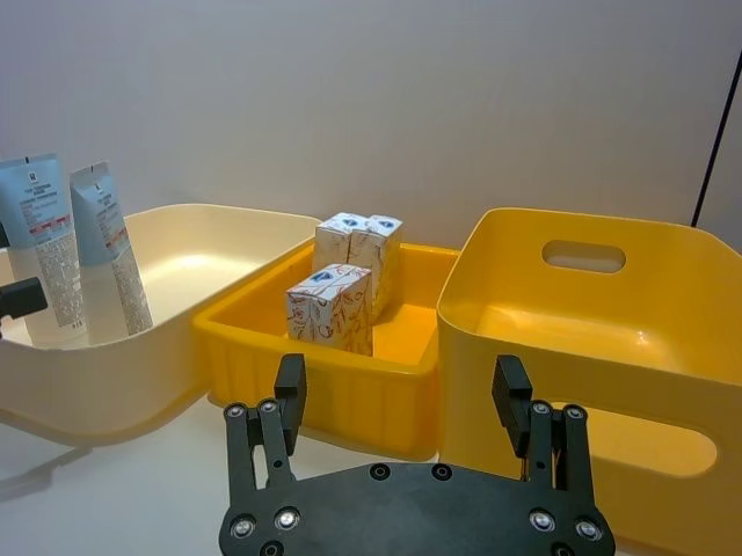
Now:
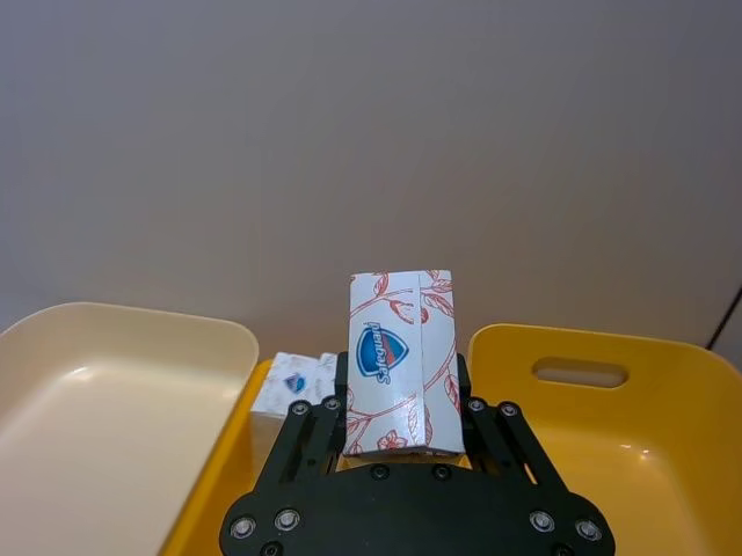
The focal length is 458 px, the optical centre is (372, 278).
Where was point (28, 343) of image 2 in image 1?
[161, 226]
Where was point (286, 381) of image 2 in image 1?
[344, 221]
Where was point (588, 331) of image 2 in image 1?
[586, 214]
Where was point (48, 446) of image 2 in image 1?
[162, 289]
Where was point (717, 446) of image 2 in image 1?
[699, 301]
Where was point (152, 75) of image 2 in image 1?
[284, 21]
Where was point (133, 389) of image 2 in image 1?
[226, 272]
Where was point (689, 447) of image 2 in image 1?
[681, 319]
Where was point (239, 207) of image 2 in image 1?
[326, 115]
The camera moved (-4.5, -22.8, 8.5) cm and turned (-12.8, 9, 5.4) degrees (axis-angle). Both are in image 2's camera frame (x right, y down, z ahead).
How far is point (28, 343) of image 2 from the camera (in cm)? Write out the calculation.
Match in image 1: (161, 226)
Lens distortion: small
Corrected for the turn = (161, 226) rotated by (12.8, -9, -5.4) degrees = (42, 135)
Shift in y = 135 - 343 = -208 px
Pixels from centre = 135 - 278 = -143 px
Depth = (focal length · move down - pixels from centre · move ahead) / shift = (458 · (-22.8) - (-143) · 8.5) / (-208) = (-10442.4 - (-1215.5)) / (-208) = -9226.9 / (-208) = 44.4 cm
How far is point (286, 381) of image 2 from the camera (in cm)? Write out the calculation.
Match in image 1: (344, 221)
Lens distortion: small
Corrected for the turn = (344, 221) rotated by (12.8, -9, -5.4) degrees = (256, 116)
Shift in y = 116 - 381 = -265 px
Pixels from centre = 116 - 278 = -162 px
Depth = (focal length · move down - pixels from centre · move ahead) / shift = (458 · (-22.8) - (-162) · 8.5) / (-265) = (-10442.4 - (-1377)) / (-265) = -9065.4 / (-265) = 34.2 cm
